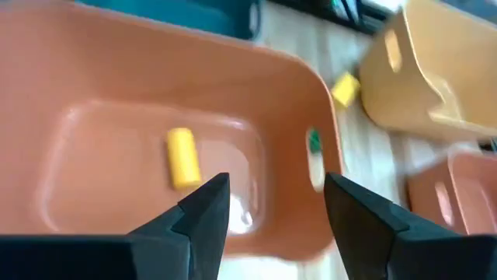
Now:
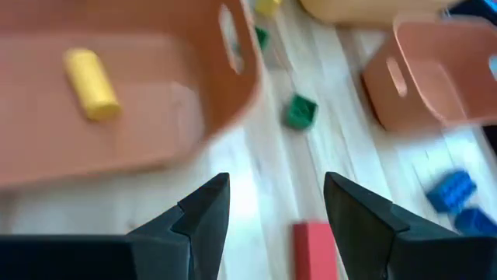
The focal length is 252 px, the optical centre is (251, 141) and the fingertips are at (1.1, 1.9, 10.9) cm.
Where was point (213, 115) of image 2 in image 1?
[274, 213]
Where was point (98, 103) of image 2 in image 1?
[187, 182]
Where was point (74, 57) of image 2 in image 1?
[176, 136]
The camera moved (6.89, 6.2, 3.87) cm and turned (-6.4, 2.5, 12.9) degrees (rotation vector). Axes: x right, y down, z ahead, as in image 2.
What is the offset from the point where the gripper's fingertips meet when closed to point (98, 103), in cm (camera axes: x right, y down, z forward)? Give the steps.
Match in image 1: (187, 182)
Lens distortion: small
Corrected for the turn = (187, 182) rotated by (6.4, -2.5, -12.9) degrees = (184, 168)
Shift in x = 184 − 98 = 86 px
Pixels from centre = 184 − 251 = -67 px
Depth = (focal length × move right − pixels from centre × move ahead) ÷ shift = (252 × 6.89 − (-67) × 3.87) ÷ 86 = (1736.28 − (-259.29)) ÷ 86 = 1995.57 ÷ 86 = 23.2 cm
Right of the camera ≈ -14.2 cm
Down from the camera ≈ -3.5 cm
Offset = (right, down, depth) − fingertips = (-14.2, -3.5, 23.2) − (1.1, 1.9, 10.9) = (-15.3, -5.4, 12.3) cm
Between the fingers? no
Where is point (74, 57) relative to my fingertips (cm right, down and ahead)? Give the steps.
Match in image 1: (176, 136)
Lens distortion: small
Corrected for the turn = (176, 136) rotated by (6.4, -2.5, -12.9) degrees = (161, 126)
Shift in x = 161 − 74 = 87 px
Pixels from centre = 161 − 251 = -90 px
Depth = (focal length × move right − pixels from centre × move ahead) ÷ shift = (252 × 6.89 − (-90) × 3.87) ÷ 87 = (1736.28 − (-348.3)) ÷ 87 = 2084.58 ÷ 87 = 24.0 cm
Right of the camera ≈ -17.1 cm
Down from the camera ≈ -8.0 cm
Offset = (right, down, depth) − fingertips = (-17.1, -8.0, 24.0) − (1.1, 1.9, 10.9) = (-18.2, -9.9, 13.1) cm
Between the fingers? no
